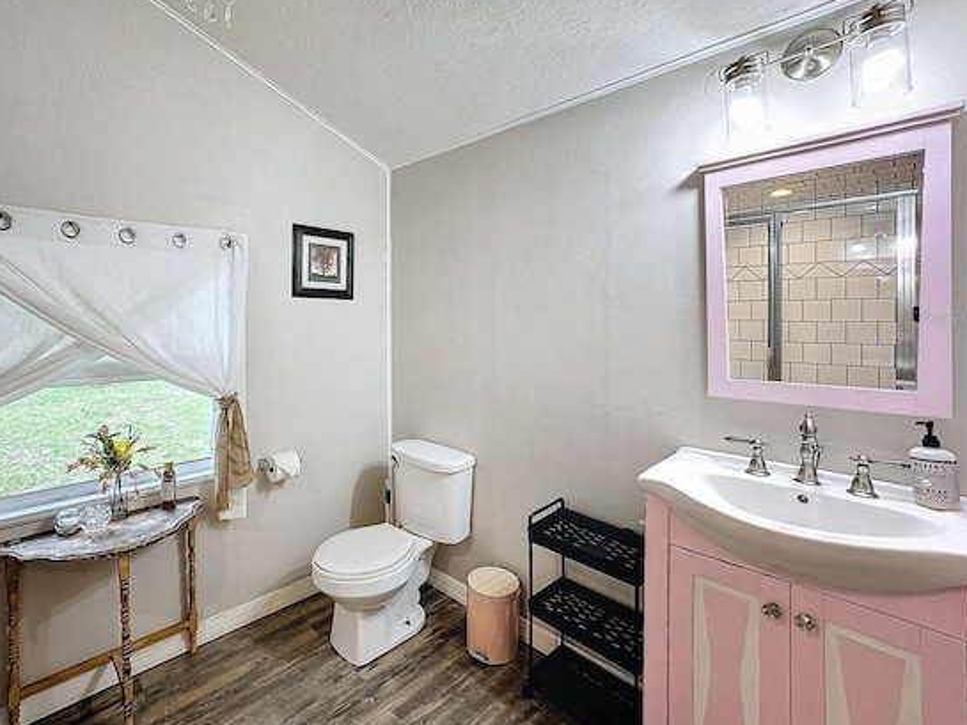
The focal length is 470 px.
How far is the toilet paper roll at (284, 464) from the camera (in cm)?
222.3
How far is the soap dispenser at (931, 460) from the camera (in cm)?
116.4
